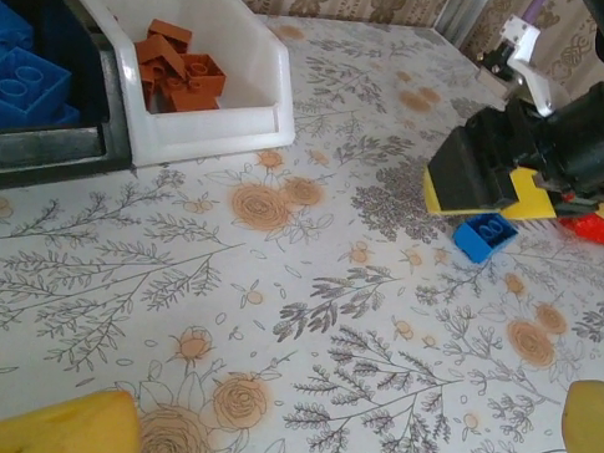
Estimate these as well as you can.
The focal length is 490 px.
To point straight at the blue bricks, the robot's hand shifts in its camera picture up.
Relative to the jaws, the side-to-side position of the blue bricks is 7.5 inches to the left.
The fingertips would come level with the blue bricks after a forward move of 8.3 inches.
